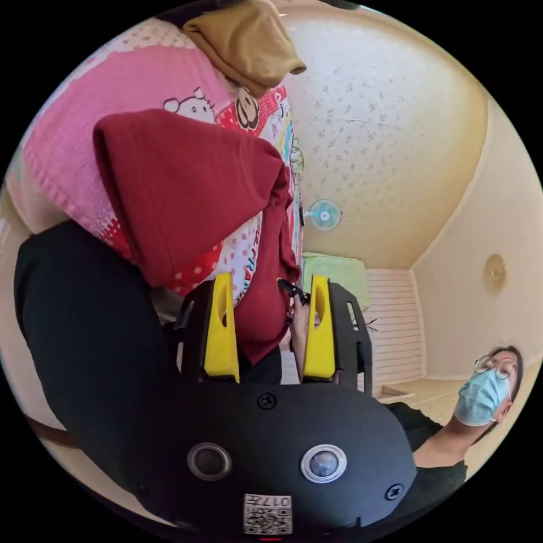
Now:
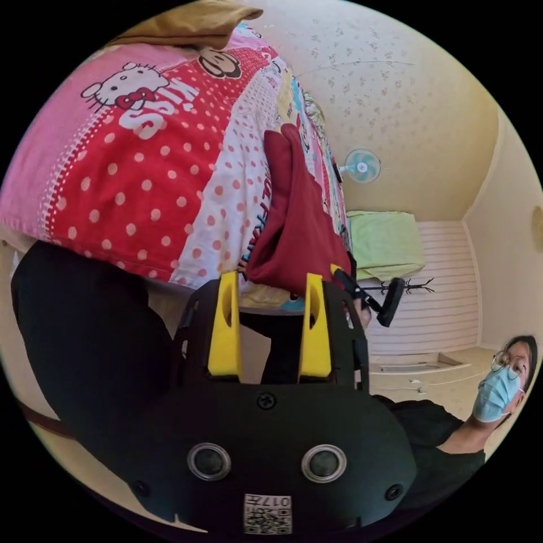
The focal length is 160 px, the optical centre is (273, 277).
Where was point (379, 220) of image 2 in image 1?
[331, 263]
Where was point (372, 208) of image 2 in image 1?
[326, 252]
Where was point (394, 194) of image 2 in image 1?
[348, 242]
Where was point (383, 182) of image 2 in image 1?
[340, 230]
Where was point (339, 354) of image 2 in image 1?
on the gripper
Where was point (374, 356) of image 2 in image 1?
hidden
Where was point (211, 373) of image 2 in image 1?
on the gripper
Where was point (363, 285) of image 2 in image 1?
hidden
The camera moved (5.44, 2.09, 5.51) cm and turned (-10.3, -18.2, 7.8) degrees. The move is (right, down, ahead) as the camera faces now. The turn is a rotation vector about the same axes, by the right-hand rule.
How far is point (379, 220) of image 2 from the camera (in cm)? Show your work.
Same point in image 1: (331, 263)
Lens distortion: too large to triangulate
Estimated depth ≈ 204.5 cm
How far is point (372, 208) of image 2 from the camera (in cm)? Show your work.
Same point in image 1: (326, 252)
Lens distortion: too large to triangulate
Estimated depth ≈ 209.6 cm
